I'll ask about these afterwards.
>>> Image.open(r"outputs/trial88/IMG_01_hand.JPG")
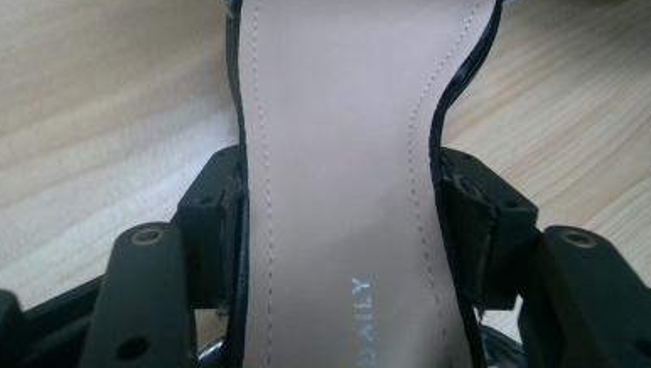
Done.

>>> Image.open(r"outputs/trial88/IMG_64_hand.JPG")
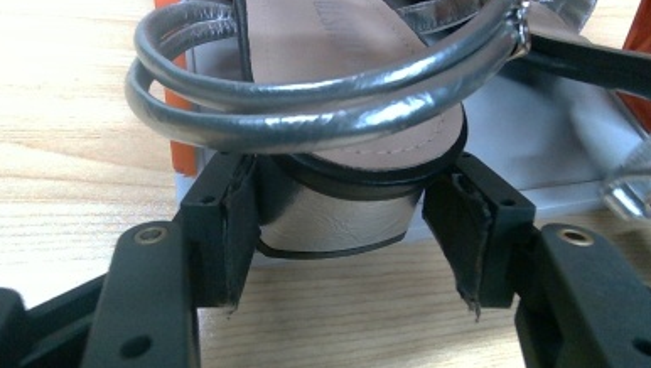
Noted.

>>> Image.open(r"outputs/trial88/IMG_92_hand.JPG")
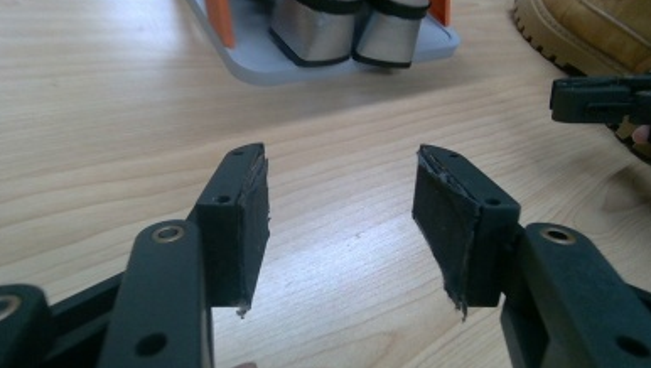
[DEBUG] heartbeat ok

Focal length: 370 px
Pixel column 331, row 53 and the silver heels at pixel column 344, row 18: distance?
around 26mm

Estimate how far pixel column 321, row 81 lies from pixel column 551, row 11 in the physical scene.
around 308mm

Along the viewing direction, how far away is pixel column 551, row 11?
around 410mm

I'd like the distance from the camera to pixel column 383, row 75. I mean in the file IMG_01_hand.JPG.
around 92mm

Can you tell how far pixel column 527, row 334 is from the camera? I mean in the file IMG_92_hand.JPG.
around 72mm

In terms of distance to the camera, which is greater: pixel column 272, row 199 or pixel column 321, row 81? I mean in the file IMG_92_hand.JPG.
pixel column 321, row 81

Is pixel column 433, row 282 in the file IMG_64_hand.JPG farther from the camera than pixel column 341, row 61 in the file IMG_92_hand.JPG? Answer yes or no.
no

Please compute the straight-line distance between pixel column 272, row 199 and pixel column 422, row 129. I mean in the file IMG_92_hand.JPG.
around 138mm

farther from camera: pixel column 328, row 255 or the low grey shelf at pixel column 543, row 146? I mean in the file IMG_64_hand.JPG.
the low grey shelf at pixel column 543, row 146

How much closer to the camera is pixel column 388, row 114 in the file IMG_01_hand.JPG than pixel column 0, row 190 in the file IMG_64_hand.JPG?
22mm

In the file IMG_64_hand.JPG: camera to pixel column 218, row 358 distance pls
around 106mm

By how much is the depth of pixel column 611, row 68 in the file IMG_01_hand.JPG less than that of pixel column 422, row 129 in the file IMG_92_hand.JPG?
88mm

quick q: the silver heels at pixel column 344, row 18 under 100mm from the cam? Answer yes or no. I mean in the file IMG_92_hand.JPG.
no

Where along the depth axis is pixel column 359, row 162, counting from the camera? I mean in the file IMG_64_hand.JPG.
around 76mm

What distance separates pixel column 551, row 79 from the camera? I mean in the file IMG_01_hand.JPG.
around 185mm

